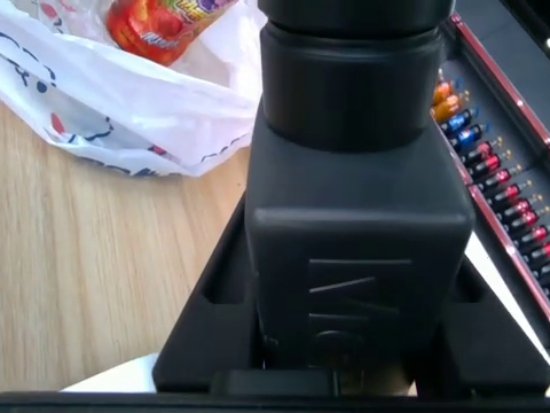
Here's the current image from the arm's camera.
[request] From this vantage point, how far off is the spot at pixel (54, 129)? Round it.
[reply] 8 in
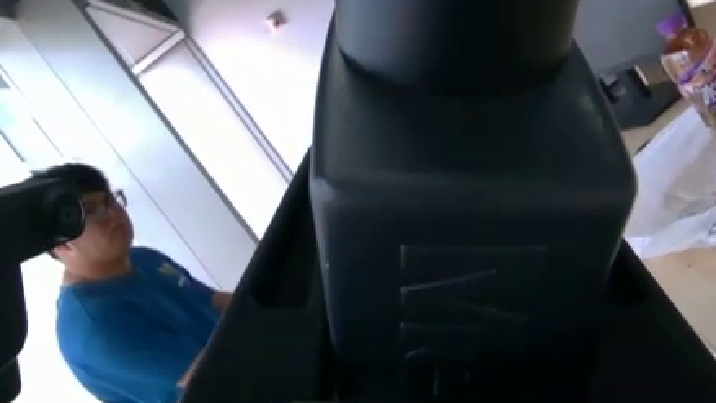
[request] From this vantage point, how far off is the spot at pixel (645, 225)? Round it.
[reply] 25 in
